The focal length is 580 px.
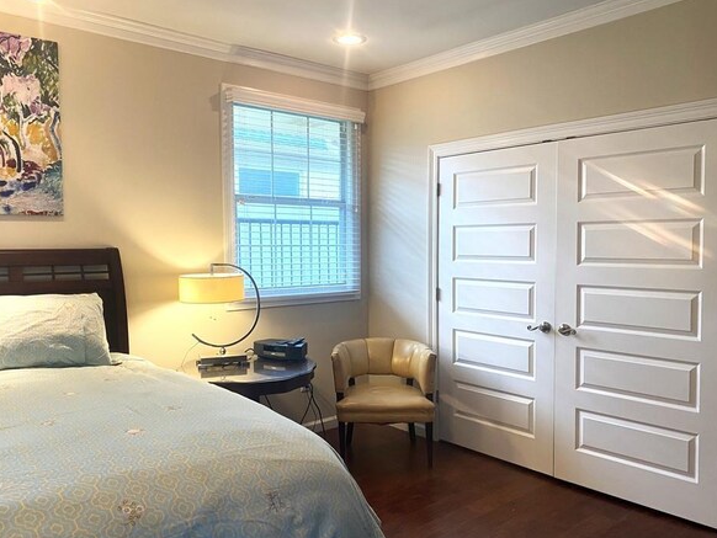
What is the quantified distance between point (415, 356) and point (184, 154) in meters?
1.93

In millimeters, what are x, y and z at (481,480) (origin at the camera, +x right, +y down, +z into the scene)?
(713, 1233, 3371)

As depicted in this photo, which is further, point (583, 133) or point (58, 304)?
point (583, 133)

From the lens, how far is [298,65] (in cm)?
396

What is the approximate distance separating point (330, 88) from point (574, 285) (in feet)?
7.23

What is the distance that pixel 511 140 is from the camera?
139 inches

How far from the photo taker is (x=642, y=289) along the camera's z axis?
2.98 metres

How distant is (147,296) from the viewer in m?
3.37

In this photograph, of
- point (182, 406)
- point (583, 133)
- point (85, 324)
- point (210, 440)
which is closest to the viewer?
point (210, 440)

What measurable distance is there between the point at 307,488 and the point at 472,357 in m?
2.44

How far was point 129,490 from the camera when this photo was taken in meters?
1.31

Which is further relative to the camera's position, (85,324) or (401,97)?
(401,97)

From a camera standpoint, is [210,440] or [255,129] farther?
[255,129]

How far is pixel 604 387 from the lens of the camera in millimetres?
3143

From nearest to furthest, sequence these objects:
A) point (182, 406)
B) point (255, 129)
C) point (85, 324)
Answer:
point (182, 406), point (85, 324), point (255, 129)

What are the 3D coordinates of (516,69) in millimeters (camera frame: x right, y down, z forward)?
(948, -1196, 3494)

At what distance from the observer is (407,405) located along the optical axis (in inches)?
135

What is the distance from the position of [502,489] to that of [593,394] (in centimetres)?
73

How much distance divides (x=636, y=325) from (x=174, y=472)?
2.48 m

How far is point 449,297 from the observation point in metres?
3.93

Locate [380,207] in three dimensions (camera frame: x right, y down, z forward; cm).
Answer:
(16, -47, 439)

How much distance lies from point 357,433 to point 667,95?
9.27 ft

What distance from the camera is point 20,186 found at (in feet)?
9.58
